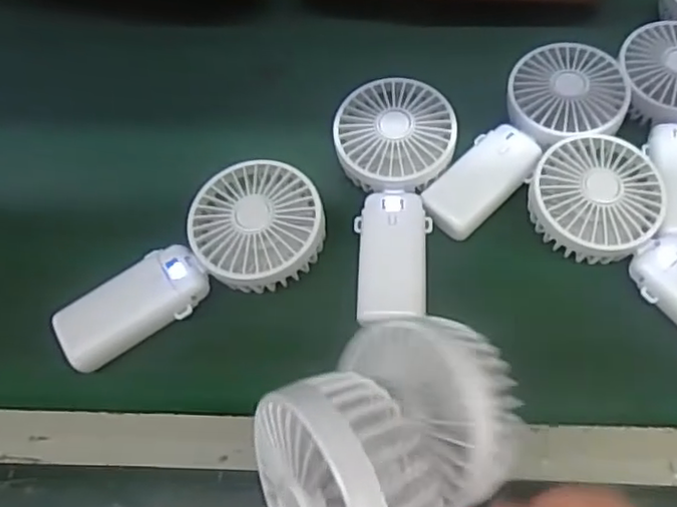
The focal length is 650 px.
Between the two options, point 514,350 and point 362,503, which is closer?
point 362,503

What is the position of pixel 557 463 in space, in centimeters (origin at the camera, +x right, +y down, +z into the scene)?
(12.8, 12.1, 38.0)

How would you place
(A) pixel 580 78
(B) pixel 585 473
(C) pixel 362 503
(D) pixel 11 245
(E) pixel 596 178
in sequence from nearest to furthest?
(C) pixel 362 503, (B) pixel 585 473, (E) pixel 596 178, (A) pixel 580 78, (D) pixel 11 245

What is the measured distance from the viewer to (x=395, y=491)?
0.753 ft

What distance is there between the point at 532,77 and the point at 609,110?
0.202 ft

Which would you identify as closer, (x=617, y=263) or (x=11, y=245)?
(x=617, y=263)

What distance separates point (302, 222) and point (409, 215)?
73mm

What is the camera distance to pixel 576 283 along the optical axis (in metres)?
0.43

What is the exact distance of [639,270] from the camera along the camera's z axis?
1.356ft

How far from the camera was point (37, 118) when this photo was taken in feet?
3.15

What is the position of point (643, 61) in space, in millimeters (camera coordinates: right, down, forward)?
(232, -146, 467)

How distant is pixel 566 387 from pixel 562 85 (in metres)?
0.22

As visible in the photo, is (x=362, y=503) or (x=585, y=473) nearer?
(x=362, y=503)

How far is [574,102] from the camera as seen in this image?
17.95 inches

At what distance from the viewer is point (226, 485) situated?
0.39 m

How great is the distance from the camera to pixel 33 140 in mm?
977

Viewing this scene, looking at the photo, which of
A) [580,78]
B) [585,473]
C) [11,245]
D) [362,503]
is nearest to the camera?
[362,503]

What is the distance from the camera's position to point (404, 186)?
0.45m

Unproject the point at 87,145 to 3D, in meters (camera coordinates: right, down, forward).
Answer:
(-0.397, -0.176, 1.064)

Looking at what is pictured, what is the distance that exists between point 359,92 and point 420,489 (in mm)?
313

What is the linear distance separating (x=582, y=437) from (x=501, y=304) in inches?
3.73

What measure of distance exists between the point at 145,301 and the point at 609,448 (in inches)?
11.73

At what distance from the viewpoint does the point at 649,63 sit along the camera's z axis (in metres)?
0.47
